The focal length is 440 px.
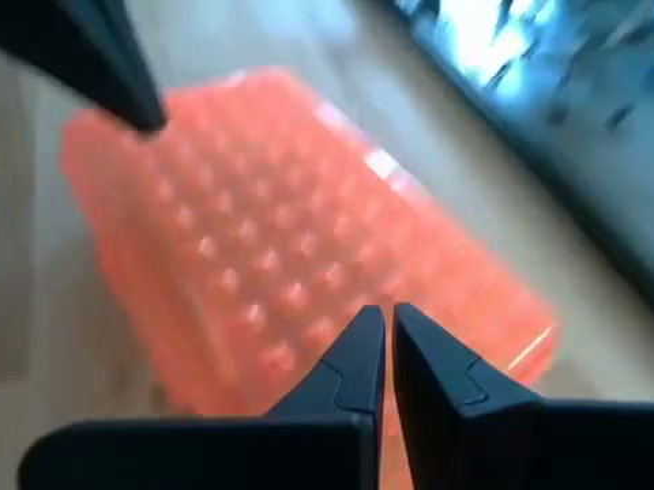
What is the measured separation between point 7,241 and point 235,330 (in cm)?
15.7

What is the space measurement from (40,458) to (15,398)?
186mm

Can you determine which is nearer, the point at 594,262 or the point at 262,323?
the point at 262,323

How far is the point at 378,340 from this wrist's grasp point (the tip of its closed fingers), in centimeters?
2.8

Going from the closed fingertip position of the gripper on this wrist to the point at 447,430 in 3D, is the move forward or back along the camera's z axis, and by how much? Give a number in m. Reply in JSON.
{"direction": "back", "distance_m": 0.049}

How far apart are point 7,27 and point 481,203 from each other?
0.942 feet

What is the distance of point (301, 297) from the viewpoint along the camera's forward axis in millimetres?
165

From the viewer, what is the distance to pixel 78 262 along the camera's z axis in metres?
0.231

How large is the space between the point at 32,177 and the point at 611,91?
2.803 meters

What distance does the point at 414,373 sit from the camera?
2.95 inches

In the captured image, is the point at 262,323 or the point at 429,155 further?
the point at 429,155

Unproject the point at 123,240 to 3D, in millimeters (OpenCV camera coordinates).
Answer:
(-79, -2, 174)

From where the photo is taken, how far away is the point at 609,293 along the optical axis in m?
0.289

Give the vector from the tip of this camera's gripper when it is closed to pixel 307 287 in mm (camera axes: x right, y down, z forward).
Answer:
(-21, -3, 60)

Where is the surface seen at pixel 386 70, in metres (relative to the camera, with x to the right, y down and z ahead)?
(0.059, -0.174, 0.437)

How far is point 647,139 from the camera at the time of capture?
2.178 metres

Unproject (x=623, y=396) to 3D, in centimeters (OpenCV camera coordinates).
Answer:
(16.5, 8.4, 23.7)

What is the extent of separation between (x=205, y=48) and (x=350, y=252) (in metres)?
0.303

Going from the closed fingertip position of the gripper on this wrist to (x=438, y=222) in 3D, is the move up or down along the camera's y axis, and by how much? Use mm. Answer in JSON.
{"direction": "up", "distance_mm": 29}

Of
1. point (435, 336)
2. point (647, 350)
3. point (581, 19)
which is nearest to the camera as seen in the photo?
point (435, 336)

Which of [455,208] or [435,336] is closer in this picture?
[435,336]

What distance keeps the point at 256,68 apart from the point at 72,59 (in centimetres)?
24.7

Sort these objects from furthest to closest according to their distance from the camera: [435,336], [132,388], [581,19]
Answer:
[581,19] > [132,388] > [435,336]

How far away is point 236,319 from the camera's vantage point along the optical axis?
0.515 ft

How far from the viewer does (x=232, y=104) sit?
0.229 meters

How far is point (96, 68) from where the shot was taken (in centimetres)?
16.5

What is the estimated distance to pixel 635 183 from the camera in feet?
6.332
